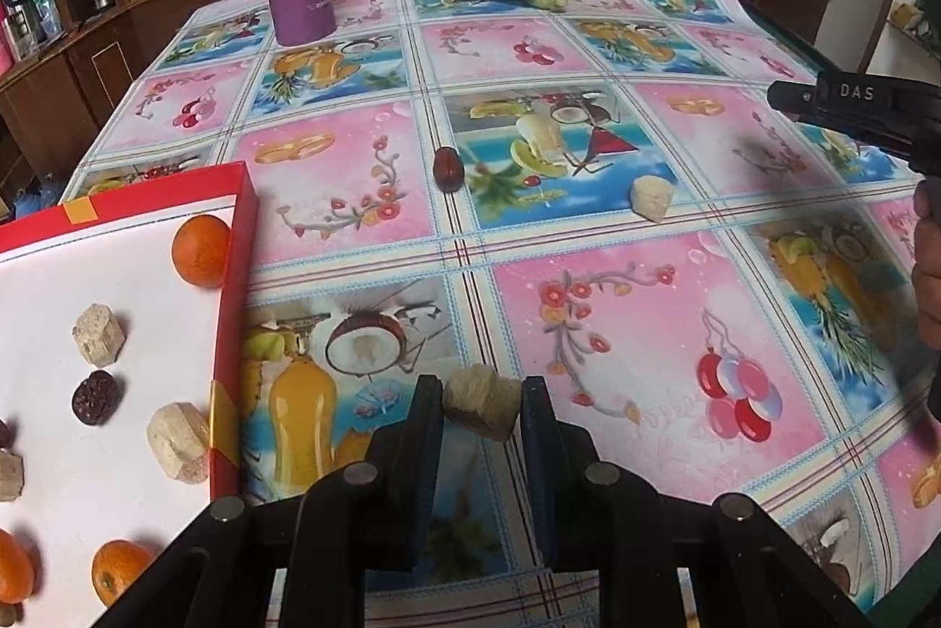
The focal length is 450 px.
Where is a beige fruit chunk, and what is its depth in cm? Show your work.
Location: (484, 402)
Edges: (468, 428), (495, 371)
Size in the image = √((495 - 468)² + (428 - 371)²) = 63 px
True size ≈ 1.8 cm
Depth = focal length · true size / size in the image = 450 · 1.8 / 63 = 12.9 cm
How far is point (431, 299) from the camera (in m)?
0.192
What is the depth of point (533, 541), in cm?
13.0
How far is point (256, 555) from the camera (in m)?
0.060
